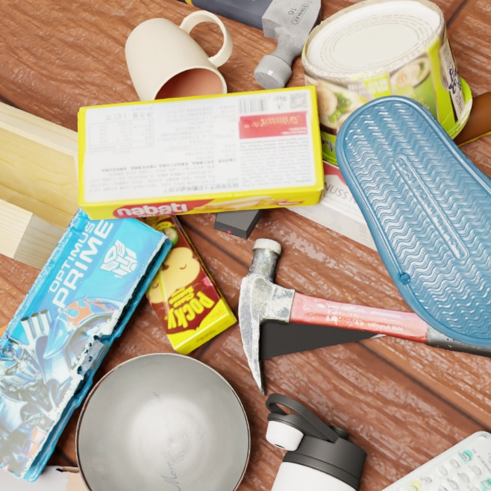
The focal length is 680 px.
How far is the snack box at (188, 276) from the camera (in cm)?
64.8
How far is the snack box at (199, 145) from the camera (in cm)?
57.6
